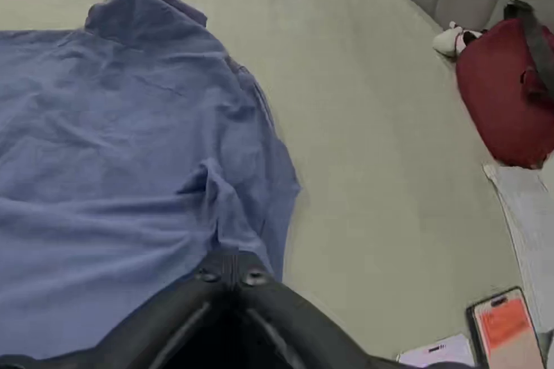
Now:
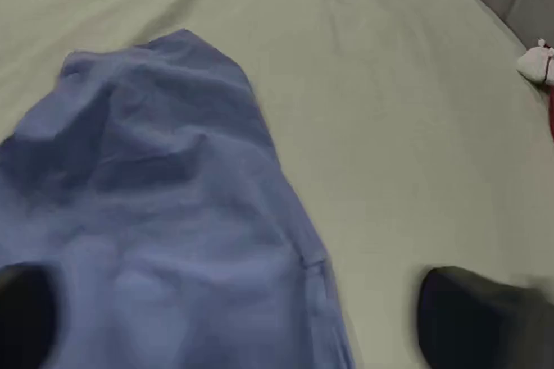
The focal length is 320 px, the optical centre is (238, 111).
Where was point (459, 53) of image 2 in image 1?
[377, 34]
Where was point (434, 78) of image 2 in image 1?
[350, 47]
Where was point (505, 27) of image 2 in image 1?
[428, 17]
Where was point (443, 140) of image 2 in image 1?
[349, 80]
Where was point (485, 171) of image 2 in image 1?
[383, 99]
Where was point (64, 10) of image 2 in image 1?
[86, 3]
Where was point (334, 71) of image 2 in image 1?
[273, 40]
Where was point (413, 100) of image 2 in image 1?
[330, 58]
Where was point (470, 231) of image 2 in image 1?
[366, 128]
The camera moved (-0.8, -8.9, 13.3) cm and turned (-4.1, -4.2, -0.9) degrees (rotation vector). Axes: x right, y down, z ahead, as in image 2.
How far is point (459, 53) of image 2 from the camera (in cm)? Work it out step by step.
Same point in image 1: (377, 34)
Lens distortion: too large to triangulate
Estimated depth: about 34.7 cm
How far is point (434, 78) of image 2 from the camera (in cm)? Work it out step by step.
Same point in image 1: (350, 47)
Lens distortion: too large to triangulate
Estimated depth: about 29.9 cm
